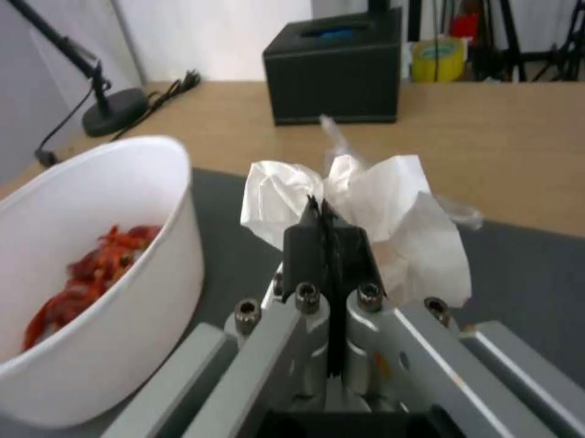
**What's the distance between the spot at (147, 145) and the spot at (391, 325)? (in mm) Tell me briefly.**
Close to 336 mm.

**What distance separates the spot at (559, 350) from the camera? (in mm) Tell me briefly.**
Somewhere near 207 mm.

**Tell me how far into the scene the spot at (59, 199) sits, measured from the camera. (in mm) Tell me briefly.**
Approximately 341 mm.

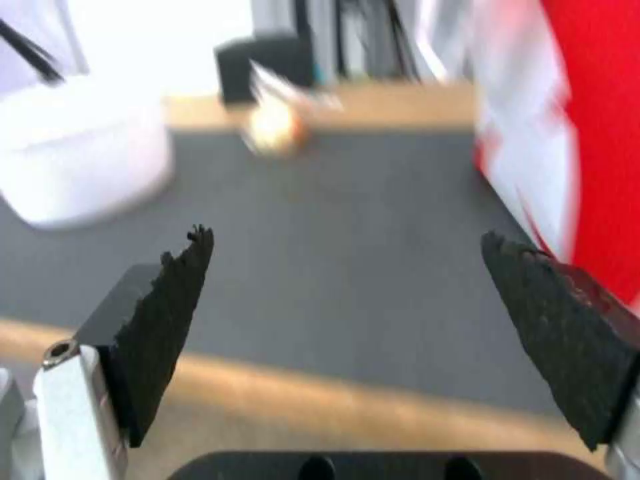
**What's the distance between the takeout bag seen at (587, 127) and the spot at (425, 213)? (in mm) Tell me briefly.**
Close to 171 mm.

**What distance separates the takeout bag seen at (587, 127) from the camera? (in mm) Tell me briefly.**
Somewhere near 185 mm.

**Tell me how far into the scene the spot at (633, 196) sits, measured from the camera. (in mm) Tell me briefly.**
Approximately 172 mm.

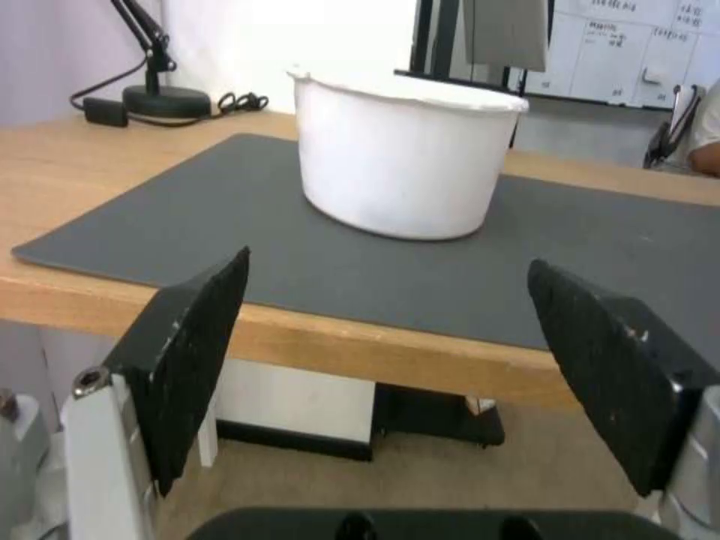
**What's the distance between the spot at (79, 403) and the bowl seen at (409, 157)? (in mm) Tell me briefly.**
Close to 248 mm.

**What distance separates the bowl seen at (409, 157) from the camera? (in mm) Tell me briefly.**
Somewhere near 284 mm.

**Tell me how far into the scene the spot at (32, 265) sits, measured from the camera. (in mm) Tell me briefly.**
Approximately 232 mm.

